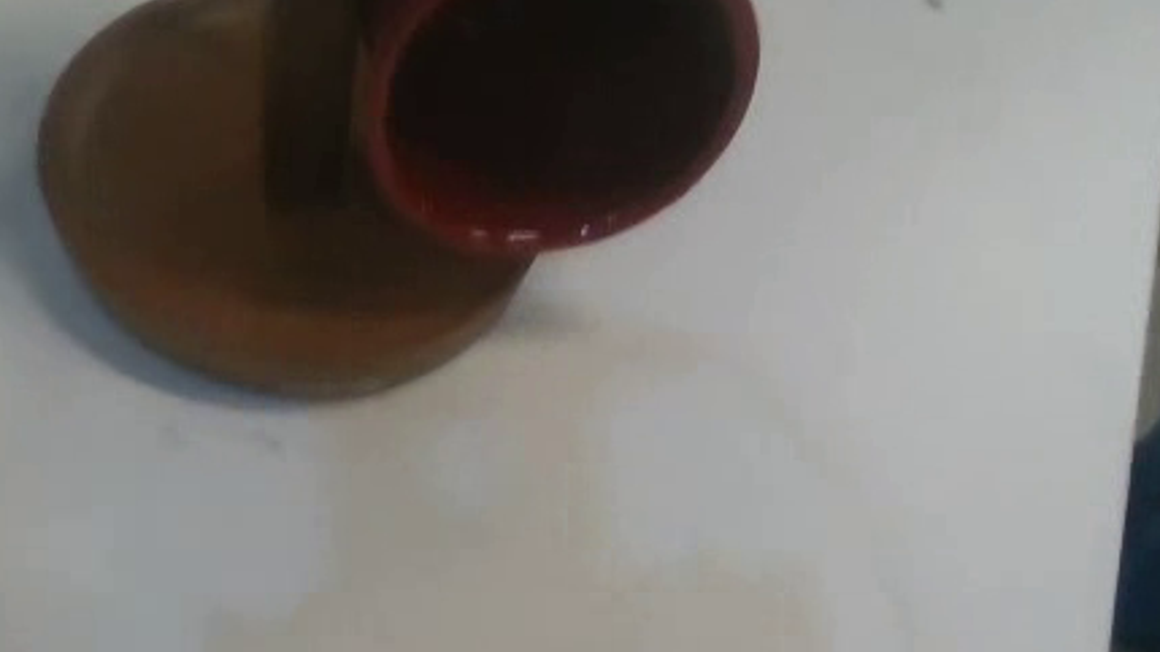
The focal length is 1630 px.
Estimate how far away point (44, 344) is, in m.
0.438
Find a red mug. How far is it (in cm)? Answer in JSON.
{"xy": [561, 47], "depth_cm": 44.3}
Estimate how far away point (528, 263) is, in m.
0.459
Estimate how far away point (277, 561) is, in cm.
41.4
